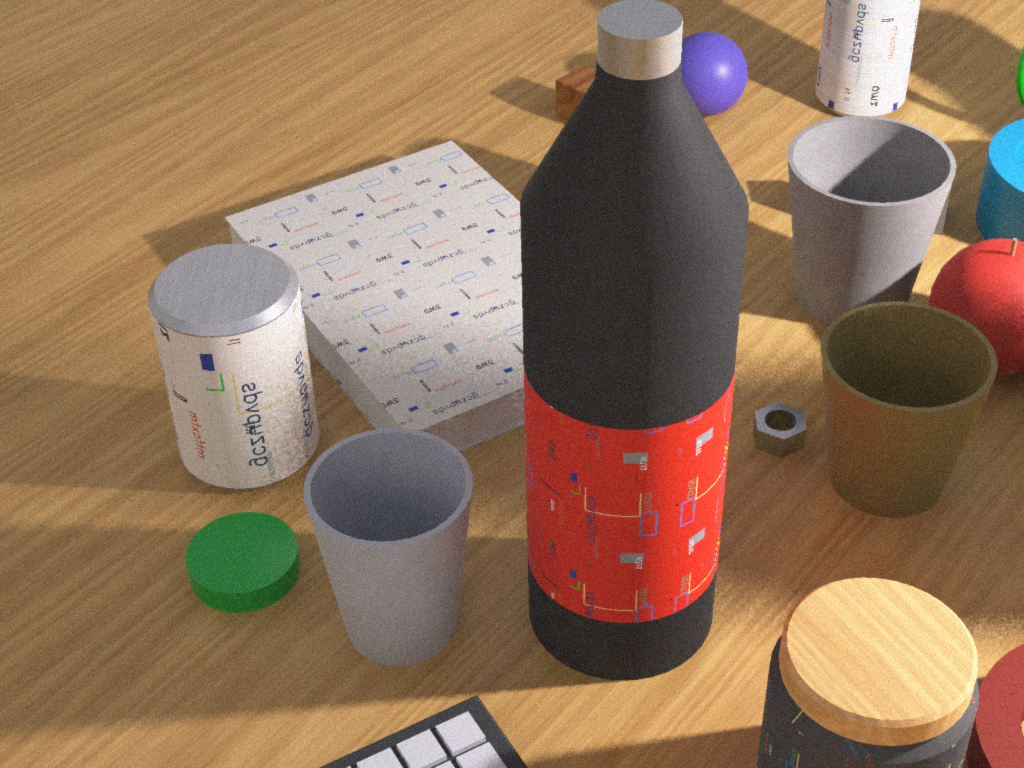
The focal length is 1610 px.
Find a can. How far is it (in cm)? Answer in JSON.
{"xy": [235, 365], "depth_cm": 77.7}
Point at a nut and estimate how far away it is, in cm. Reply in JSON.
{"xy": [782, 421], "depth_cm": 85.9}
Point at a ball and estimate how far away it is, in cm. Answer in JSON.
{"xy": [712, 71], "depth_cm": 106.7}
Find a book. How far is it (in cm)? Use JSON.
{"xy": [409, 290], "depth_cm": 91.9}
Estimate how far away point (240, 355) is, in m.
0.774
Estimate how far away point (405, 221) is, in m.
0.972
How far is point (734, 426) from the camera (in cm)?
86.6
